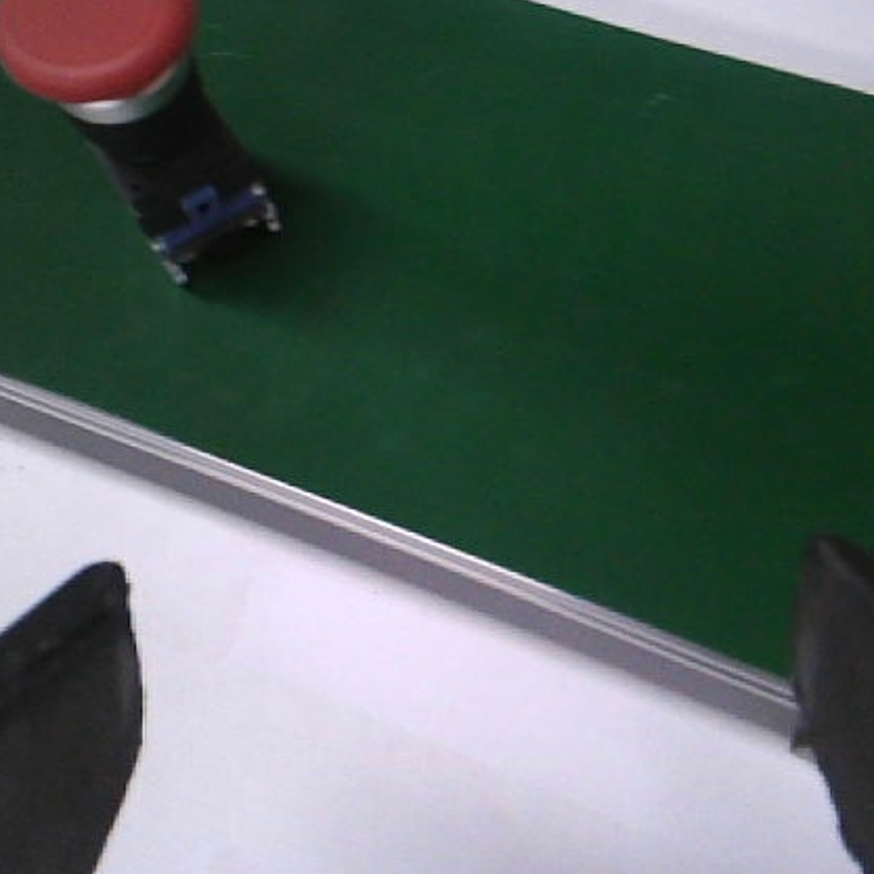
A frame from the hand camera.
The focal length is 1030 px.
The horizontal and vertical correction to target the red button near (122, 86) is 6.3 cm to the left and 4.9 cm up.
The forward distance from the fingertips along the tool axis to the red button near (122, 86) is 9.0 cm.
